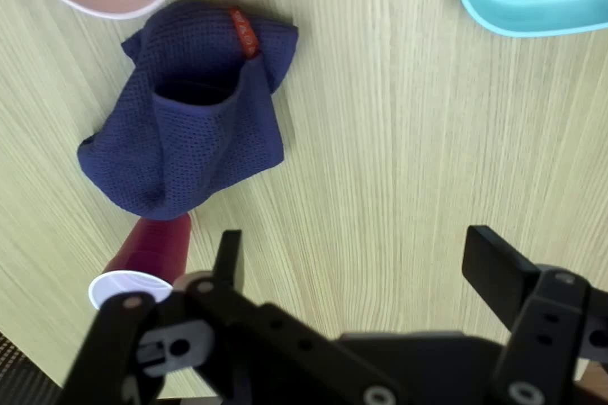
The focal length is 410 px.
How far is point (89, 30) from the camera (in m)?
0.355
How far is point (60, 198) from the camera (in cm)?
48.1
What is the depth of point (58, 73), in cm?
38.2
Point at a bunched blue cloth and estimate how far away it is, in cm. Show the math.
Pixel: (188, 146)
Opposite edges: (118, 97), (279, 132)
Apparent size = sqrt((279 - 118)^2 + (132 - 97)^2) = 165 px
Real size ≈ 14.0 cm
Distance from the camera = focal length * real size / apparent size = 410 * 14.0 / 165 = 34.8 cm
